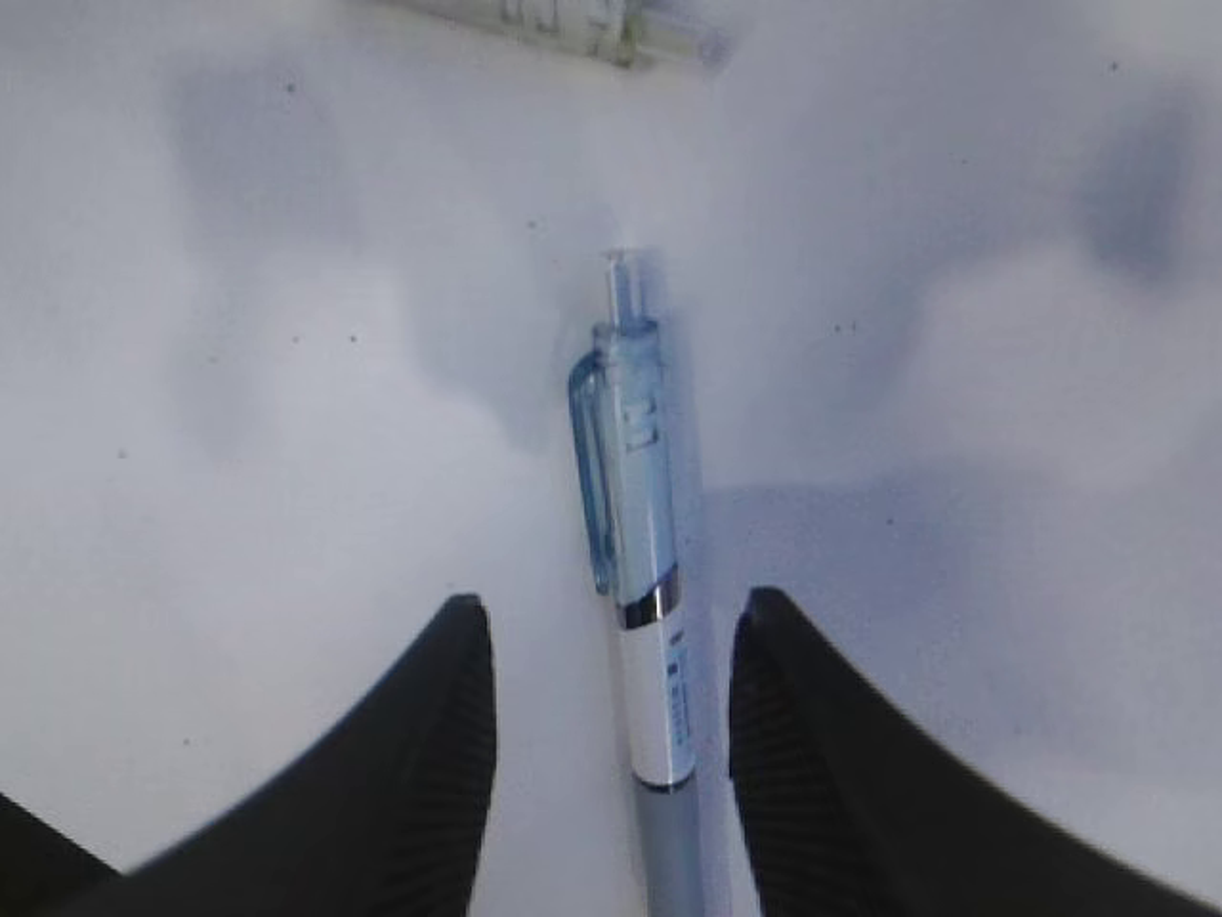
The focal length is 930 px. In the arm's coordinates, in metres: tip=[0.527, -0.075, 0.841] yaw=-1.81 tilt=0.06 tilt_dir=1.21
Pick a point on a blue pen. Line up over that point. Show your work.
Blue pen: pixel (636, 585)
Where the gripper would land: (614, 490)
Error right in the image ≈ 0.004 m
Error up in the image ≈ -0.017 m
Image right, in the arm's axes = (cos(yaw), sin(yaw)) = (cos(-1.81), sin(-1.81)) = (-0.237, -0.972)
Image up, in the arm's axes = (-sin(yaw), cos(yaw)) = (0.972, -0.237)
Move = error right * image right + error up * image up = 0.004 * (-0.237, -0.972) + (-0.017) * (0.972, -0.237) = (-0.017, 0.000) m
New position = tip + move = (0.527, -0.075) + (-0.017, 0.000) = (0.510, -0.075) m
Distance to move = sqrt((-0.017)^2 + 0.000^2) = 0.017 m
Lined up to begin with (within 0.02 m)? 0.017 < 0.02, so yes
